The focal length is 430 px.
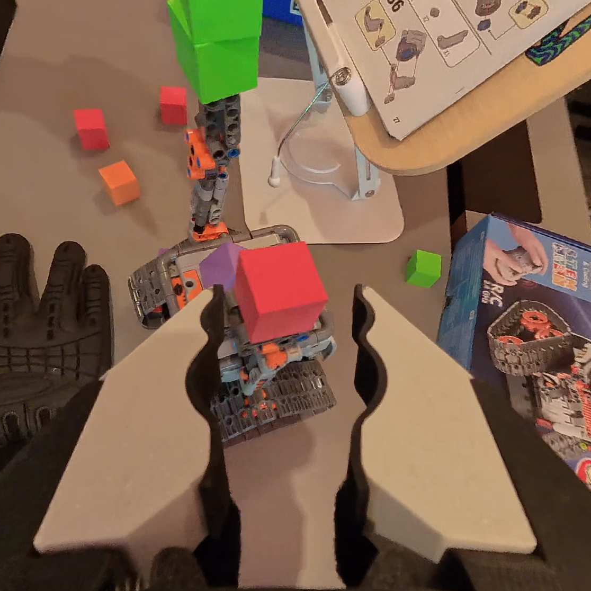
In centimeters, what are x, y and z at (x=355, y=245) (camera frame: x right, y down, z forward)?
(6.2, -4.8, 44.3)

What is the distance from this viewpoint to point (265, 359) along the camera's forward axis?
0.21 metres

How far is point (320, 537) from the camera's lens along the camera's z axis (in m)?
0.32

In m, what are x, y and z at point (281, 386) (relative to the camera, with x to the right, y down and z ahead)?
(-0.009, 0.065, 0.292)

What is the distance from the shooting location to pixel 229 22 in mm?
156

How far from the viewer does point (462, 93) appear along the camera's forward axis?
0.25m

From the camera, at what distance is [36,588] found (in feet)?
0.17

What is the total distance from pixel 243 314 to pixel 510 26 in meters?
0.21

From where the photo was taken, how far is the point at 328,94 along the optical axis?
49.8 centimetres

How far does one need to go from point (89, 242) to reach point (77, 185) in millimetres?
66

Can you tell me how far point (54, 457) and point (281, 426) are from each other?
0.28m

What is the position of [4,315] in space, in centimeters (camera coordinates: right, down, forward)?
(-22.0, 1.7, 31.9)

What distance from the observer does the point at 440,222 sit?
477 mm

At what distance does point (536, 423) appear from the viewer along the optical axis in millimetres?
324

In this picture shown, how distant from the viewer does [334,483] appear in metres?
0.34
